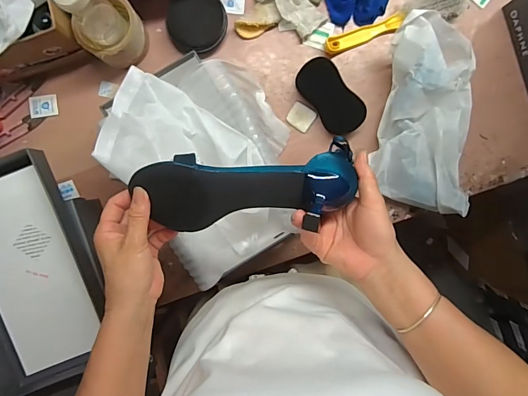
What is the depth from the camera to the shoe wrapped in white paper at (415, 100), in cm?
58.1
